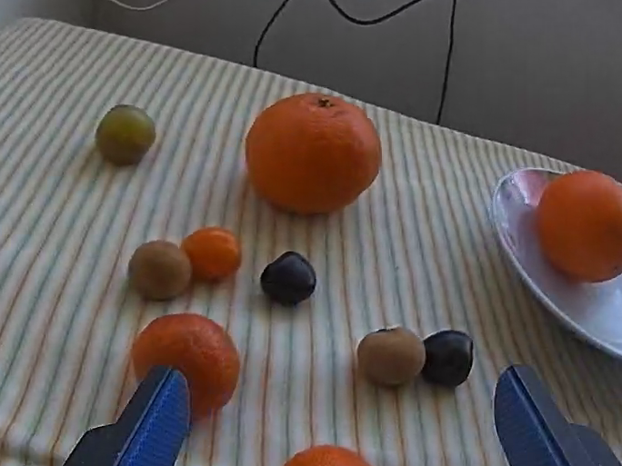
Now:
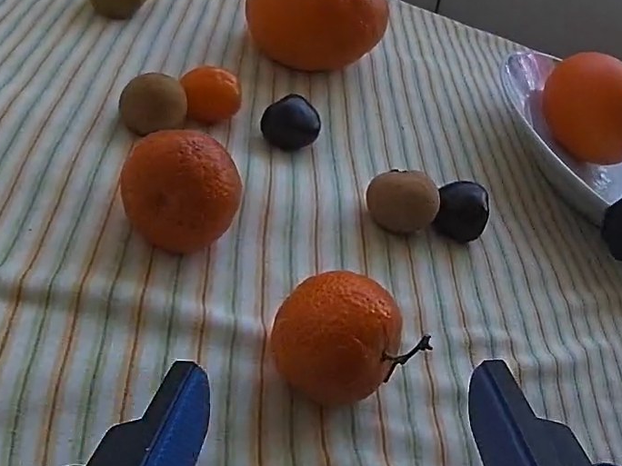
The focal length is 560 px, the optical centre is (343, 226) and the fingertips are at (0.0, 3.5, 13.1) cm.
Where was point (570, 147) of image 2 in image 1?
[563, 269]
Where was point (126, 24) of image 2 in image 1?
[134, 172]
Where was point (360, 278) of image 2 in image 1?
[344, 452]
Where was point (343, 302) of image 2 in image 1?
out of view
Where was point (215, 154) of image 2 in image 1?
[215, 342]
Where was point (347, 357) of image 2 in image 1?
out of view
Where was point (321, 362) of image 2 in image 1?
out of view
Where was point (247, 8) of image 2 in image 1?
[247, 151]
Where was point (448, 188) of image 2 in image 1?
[434, 339]
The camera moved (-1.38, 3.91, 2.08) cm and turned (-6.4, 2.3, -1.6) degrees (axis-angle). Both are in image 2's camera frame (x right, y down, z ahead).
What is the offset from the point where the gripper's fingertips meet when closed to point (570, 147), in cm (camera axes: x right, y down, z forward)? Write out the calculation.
Match in image 1: (563, 269)
Lens distortion: too large to triangulate
Depth by eye ≈ 30.1 cm
Right of the camera ≈ 13.1 cm
Down from the camera ≈ -4.5 cm
Offset = (right, down, depth) − fingertips = (13.1, -4.5, 30.1) − (0.0, 3.5, 13.1) = (13.1, -8.0, 17.0) cm
Would the fingertips close on that exact spot? no
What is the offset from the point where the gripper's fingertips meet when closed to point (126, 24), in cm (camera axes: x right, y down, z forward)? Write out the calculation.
Match in image 1: (134, 172)
Lens distortion: too large to triangulate
Depth by eye ≈ 26.0 cm
Right of the camera ≈ -11.1 cm
Down from the camera ≈ -10.4 cm
Offset = (right, down, depth) − fingertips = (-11.1, -10.4, 26.0) − (0.0, 3.5, 13.1) = (-11.1, -13.9, 12.9) cm
Would the fingertips close on that exact spot? no
